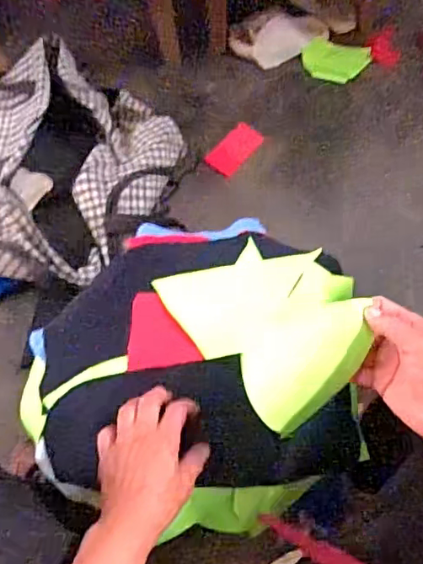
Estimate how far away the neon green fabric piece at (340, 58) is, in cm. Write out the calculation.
Edge pixels: (301, 51), (370, 64)
Actual size ≈ 16.7 cm
Size in the image = √((370 - 301)² + (64 - 51)²) = 70 px
Focal length ≈ 540 px
Distance from the camera = focal length · actual size / size in the image = 540 · 16.7 / 70 = 128.8 cm
